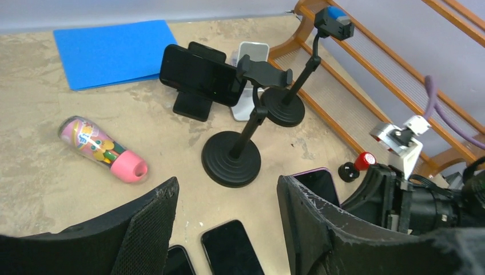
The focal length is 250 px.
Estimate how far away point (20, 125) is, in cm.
36.9
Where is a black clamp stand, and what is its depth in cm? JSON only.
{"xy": [231, 157], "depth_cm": 44.5}
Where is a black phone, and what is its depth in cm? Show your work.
Location: (201, 77)
Opposite edges: (162, 62), (241, 92)
Size in the image = sqrt((241 - 162)**2 + (92 - 62)**2) = 85 px
Physical size ~ 14.8 cm
Distance from the camera = focal length * physical size / size in the image = 250 * 14.8 / 85 = 43.5 cm
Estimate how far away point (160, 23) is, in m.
0.570
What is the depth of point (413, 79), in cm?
56.3
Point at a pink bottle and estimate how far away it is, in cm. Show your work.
Location: (81, 134)
Opposite edges: (63, 121), (143, 177)
Size in the image = sqrt((143 - 63)**2 + (177 - 121)**2) = 98 px
Physical size ~ 13.6 cm
Distance from the camera = focal length * physical size / size in the image = 250 * 13.6 / 98 = 34.7 cm
